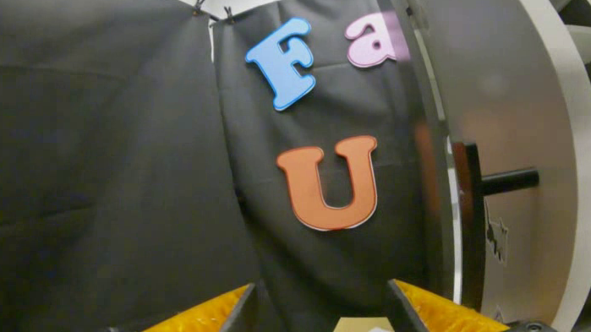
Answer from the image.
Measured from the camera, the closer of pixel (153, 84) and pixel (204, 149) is pixel (153, 84).
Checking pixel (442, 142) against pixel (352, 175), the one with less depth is pixel (442, 142).
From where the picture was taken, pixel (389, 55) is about 751 millimeters away.
